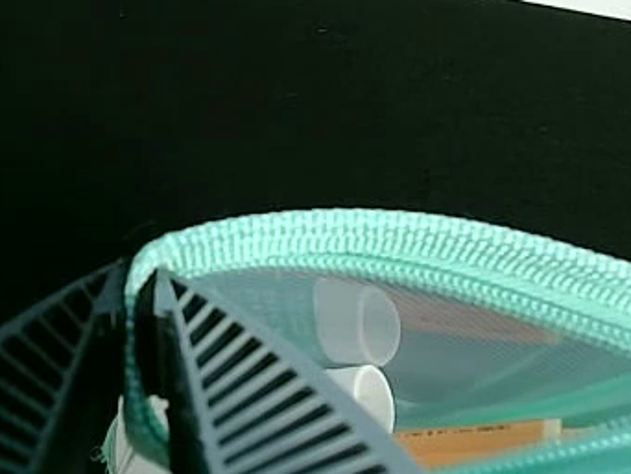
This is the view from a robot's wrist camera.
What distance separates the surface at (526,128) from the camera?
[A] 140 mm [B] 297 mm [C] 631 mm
[B]
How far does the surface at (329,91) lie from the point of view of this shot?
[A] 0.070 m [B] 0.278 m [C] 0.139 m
[B]
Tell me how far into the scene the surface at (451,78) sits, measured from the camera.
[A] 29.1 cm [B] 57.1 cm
[A]
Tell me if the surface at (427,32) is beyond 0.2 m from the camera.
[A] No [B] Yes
[B]
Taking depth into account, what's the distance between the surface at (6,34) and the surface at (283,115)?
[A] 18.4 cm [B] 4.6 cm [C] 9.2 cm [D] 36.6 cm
[C]
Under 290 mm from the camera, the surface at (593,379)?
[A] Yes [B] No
[A]
